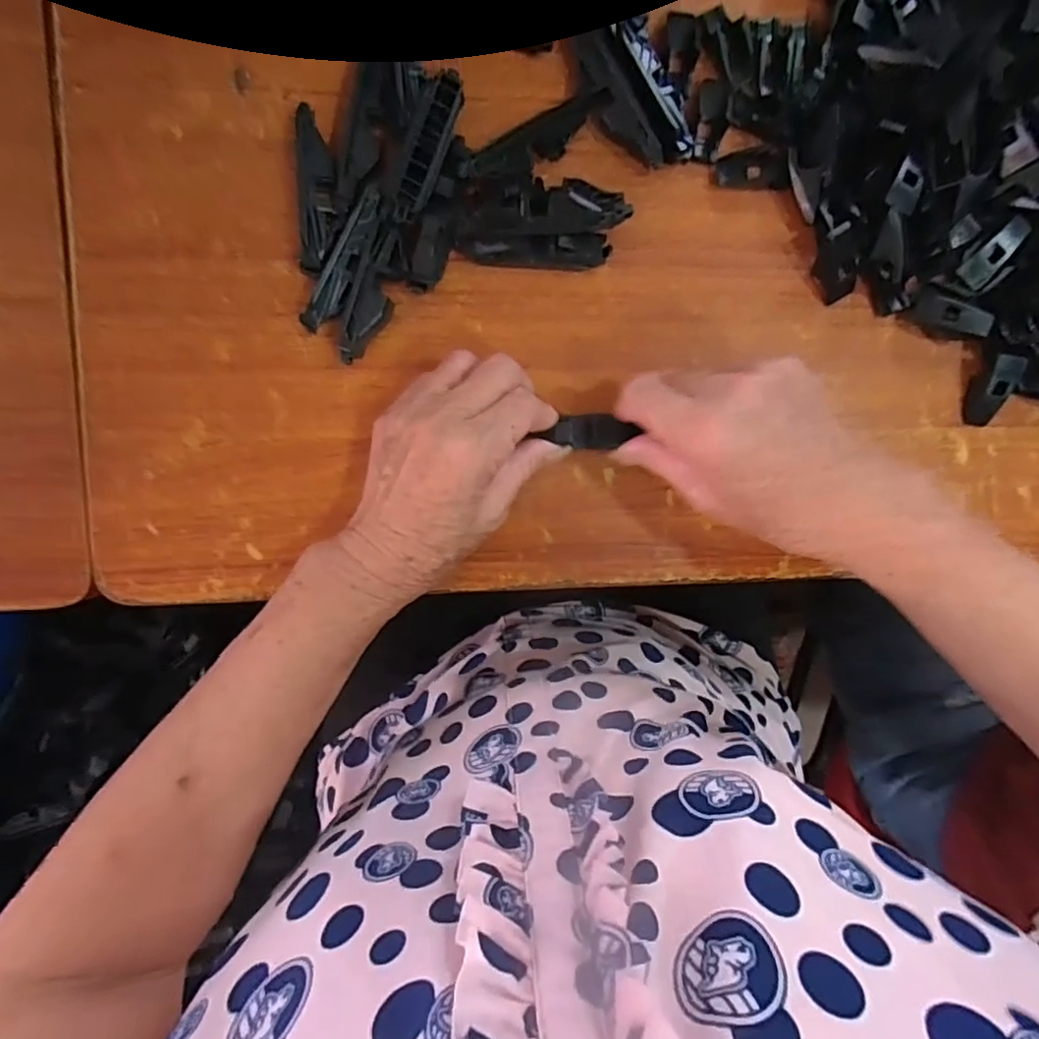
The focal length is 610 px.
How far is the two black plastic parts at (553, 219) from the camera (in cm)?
31.7
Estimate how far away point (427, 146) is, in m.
0.30
